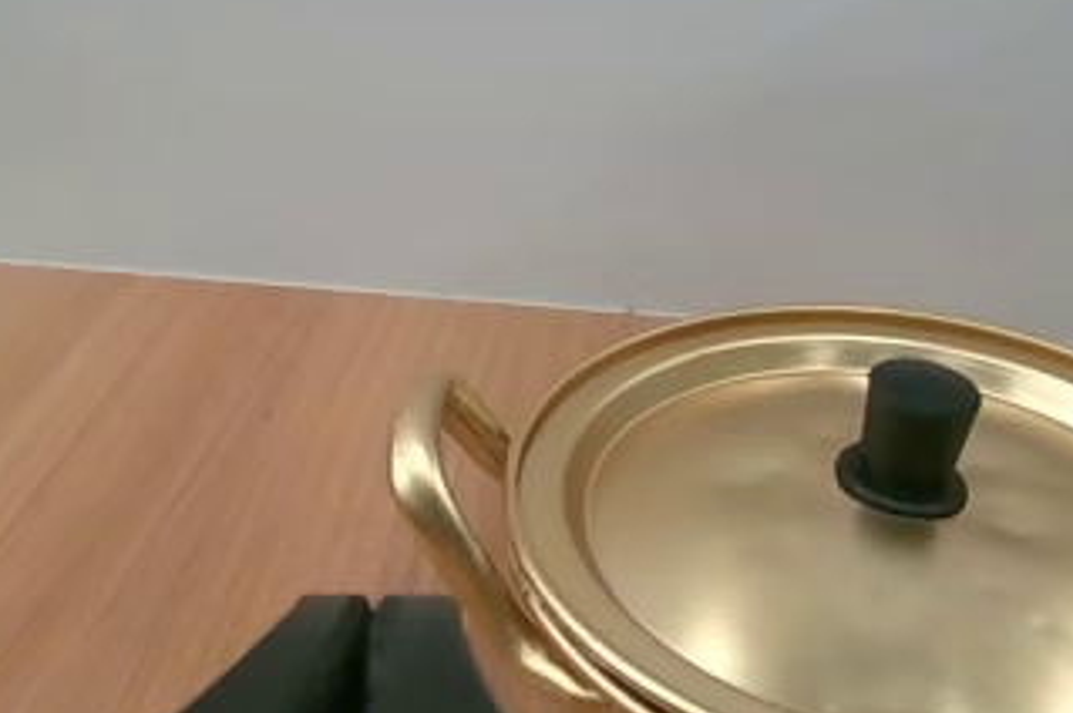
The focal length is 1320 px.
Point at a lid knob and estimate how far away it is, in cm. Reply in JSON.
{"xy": [903, 469], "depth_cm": 26.0}
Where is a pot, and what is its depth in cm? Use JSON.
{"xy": [903, 610], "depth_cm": 23.9}
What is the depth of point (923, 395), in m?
0.257
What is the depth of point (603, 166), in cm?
47.4
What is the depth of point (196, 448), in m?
0.408
